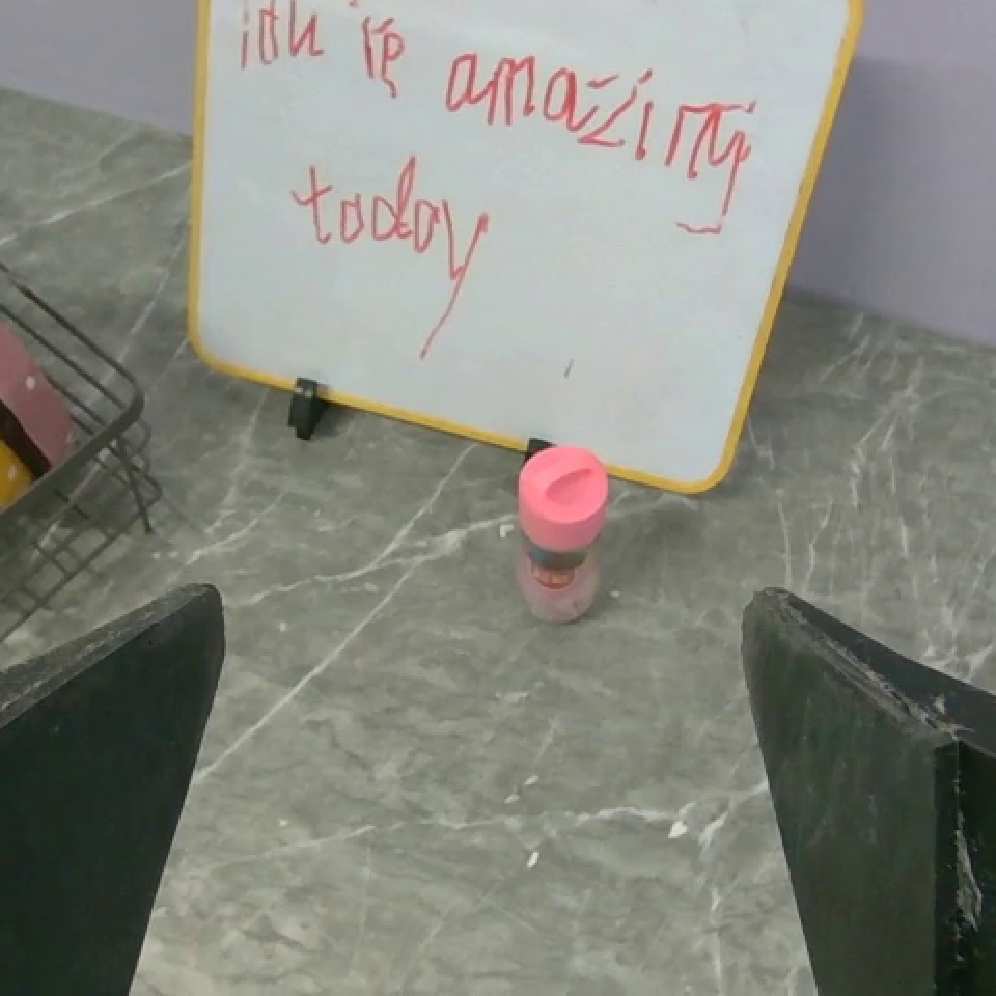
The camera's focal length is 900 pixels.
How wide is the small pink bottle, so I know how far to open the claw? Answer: Roughly 35 millimetres.
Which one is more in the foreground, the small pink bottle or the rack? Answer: The small pink bottle.
